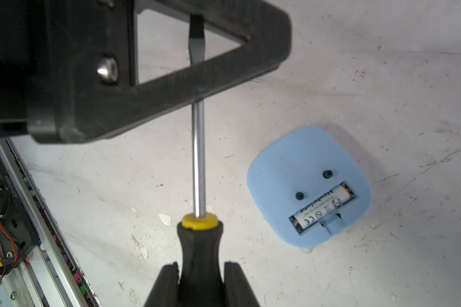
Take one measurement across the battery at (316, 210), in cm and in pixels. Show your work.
True size ≈ 5.6 cm
Edge pixels: (293, 226), (350, 188)
Apparent size = √((350 - 293)² + (226 - 188)²) = 69 px
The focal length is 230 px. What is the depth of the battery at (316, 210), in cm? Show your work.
Distance = focal length × true size / apparent size = 230 × 5.6 / 69 = 18.7 cm
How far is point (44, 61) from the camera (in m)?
0.064
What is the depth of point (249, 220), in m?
0.248
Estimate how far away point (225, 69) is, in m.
0.079
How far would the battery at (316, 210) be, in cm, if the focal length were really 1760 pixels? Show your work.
Distance = focal length × true size / apparent size = 1760 × 5.6 / 69 = 142.8 cm
